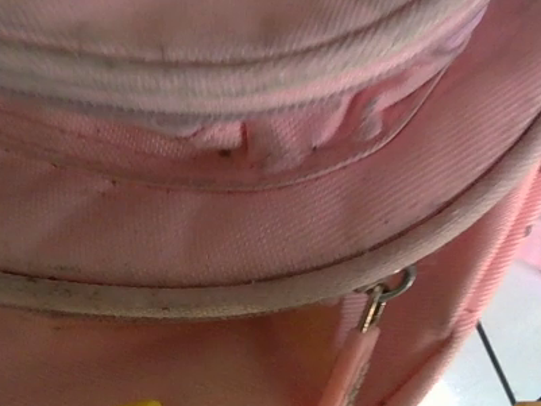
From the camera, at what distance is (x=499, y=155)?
95 millimetres

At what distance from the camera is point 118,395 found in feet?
0.440

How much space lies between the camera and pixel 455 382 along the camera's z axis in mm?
268

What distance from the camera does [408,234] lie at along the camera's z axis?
9.6cm

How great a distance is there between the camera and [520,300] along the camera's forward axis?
0.944 ft

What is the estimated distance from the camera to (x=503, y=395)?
0.276 meters

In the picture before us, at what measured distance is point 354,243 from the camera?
0.097m

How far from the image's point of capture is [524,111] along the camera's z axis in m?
0.094
